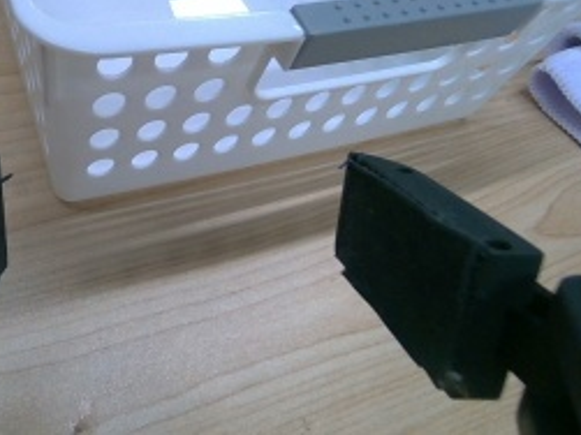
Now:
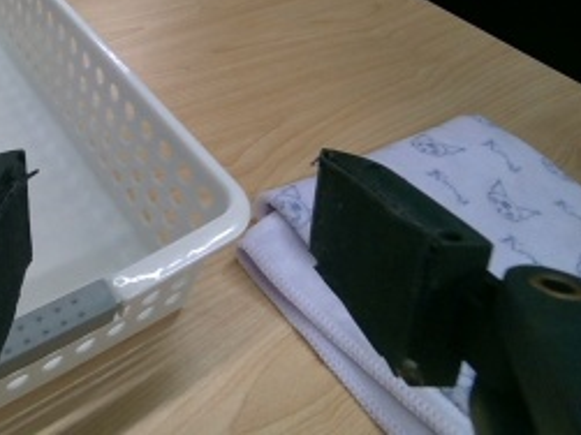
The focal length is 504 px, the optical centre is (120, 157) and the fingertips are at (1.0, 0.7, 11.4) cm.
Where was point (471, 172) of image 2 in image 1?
out of view
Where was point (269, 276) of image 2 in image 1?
[575, 103]
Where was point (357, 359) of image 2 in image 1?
out of view
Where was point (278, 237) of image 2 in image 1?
out of view
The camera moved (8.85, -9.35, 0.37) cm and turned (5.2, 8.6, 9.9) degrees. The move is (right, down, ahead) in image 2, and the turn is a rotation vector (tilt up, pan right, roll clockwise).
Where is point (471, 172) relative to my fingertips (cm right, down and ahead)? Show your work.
Match in image 1: out of view, so can't triangulate
Depth: about 29.5 cm
Right of the camera: about 20.7 cm
Down from the camera: about 0.9 cm
Offset = (right, down, depth) - fingertips = (20.7, 0.9, 29.5) - (1.0, 0.7, 11.4) = (19.7, 0.2, 18.1) cm
Between the fingers? no
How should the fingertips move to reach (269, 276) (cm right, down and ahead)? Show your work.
Match in image 1: (575, 103)
Lens distortion: small
Without the rotation = (575, 103) rotated by (-5.2, -8.6, -9.9) degrees = (440, 90)
Shift in y = 90 - 276 = -186 px
Pixels from centre = 90 - 157 = -67 px
Depth = (focal length * move down - pixels from centre * move ahead) / shift = (504 * (-9.35) - (-67) * 0.37) / (-186) = (-4712.4 - (-24.79)) / (-186) = -4687.61 / (-186) = 25.2 cm
Right of the camera = (x - centre x) * depth / focal length = (269 - 120) * 25.2 / 504 = 7.4 cm
Down from the camera = (y - centre y) * depth / focal length = (276 - 157) * 25.2 / 504 = 5.9 cm
Offset = (right, down, depth) - fingertips = (7.4, 5.9, 25.2) - (1.0, 0.7, 11.4) = (6.4, 5.2, 13.8) cm
Between the fingers? no
